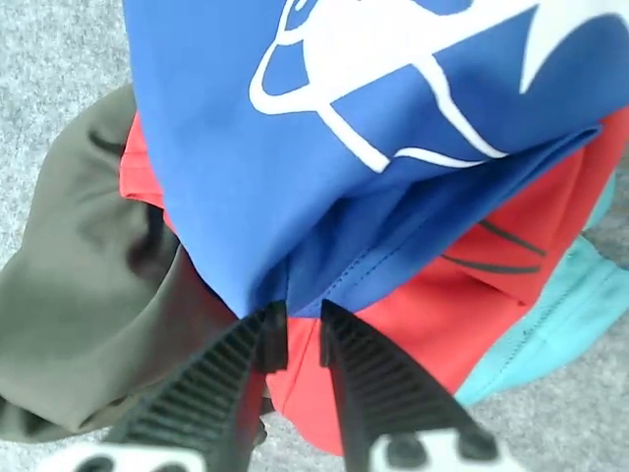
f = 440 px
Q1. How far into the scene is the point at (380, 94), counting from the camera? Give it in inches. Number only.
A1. 3.6

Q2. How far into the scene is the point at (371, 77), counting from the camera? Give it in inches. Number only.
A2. 3.6

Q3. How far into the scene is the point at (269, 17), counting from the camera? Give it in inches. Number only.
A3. 4.4

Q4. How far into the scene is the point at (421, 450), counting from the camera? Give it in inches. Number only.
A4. 2.9

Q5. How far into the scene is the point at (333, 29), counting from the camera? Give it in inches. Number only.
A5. 3.7

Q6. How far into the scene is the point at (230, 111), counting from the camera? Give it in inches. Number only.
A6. 4.4

